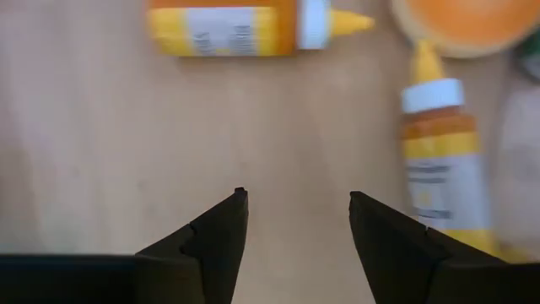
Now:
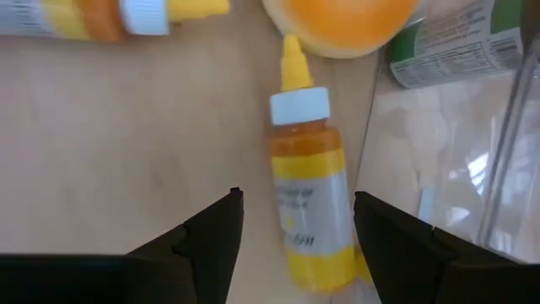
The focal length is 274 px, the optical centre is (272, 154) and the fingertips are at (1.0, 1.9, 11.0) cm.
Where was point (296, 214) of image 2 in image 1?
[431, 191]
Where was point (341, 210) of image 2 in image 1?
[478, 190]
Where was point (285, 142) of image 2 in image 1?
[418, 126]
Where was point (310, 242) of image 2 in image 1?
[448, 217]
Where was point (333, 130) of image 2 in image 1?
[467, 115]
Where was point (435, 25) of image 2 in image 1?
out of view
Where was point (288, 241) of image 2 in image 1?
[422, 216]
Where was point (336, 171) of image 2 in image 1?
[471, 151]
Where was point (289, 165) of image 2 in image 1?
[423, 145]
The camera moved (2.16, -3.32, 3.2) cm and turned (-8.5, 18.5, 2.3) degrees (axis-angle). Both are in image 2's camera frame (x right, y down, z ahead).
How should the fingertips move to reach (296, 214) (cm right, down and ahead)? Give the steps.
In image 1: (431, 191)
Lens distortion: small
Without the rotation = (431, 191) rotated by (8.5, -18.5, -2.3) degrees = (328, 144)
Parallax in y = 144 − 214 = -70 px
Pixels from centre = 144 − 154 = -10 px
Depth = (focal length × move down − pixels from centre × move ahead) ÷ parallax = (274 × (-3.32) − (-10) × 3.2) ÷ (-70) = (-909.68 − (-32)) ÷ (-70) = -877.68 ÷ (-70) = 12.5 cm
Right of the camera = (x − centre x) × depth ÷ focal length = (296 − 272) × 12.5 ÷ 274 = 1.1 cm
Down from the camera = (y − centre y) × depth ÷ focal length = (214 − 154) × 12.5 ÷ 274 = 2.7 cm
Offset = (right, down, depth) − fingertips = (1.1, 2.7, 12.5) − (1.0, 1.9, 11.0) = (0.1, 0.8, 1.5) cm
Would the fingertips close on that exact spot? maybe
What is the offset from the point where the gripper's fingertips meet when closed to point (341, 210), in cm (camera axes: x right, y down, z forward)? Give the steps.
In image 1: (478, 190)
Lens distortion: small
Without the rotation = (478, 190) rotated by (8.5, -18.5, -2.3) degrees = (363, 141)
Parallax in y = 141 − 210 = -69 px
Pixels from centre = 141 − 154 = -13 px
Depth = (focal length × move down − pixels from centre × move ahead) ÷ parallax = (274 × (-3.32) − (-13) × 3.2) ÷ (-69) = (-909.68 − (-41.6)) ÷ (-69) = -868.08 ÷ (-69) = 12.6 cm
Right of the camera = (x − centre x) × depth ÷ focal length = (341 − 272) × 12.6 ÷ 274 = 3.2 cm
Down from the camera = (y − centre y) × depth ÷ focal length = (210 − 154) × 12.6 ÷ 274 = 2.6 cm
Offset = (right, down, depth) − fingertips = (3.2, 2.6, 12.6) − (1.0, 1.9, 11.0) = (2.2, 0.7, 1.6) cm
Would the fingertips close on that exact spot? maybe
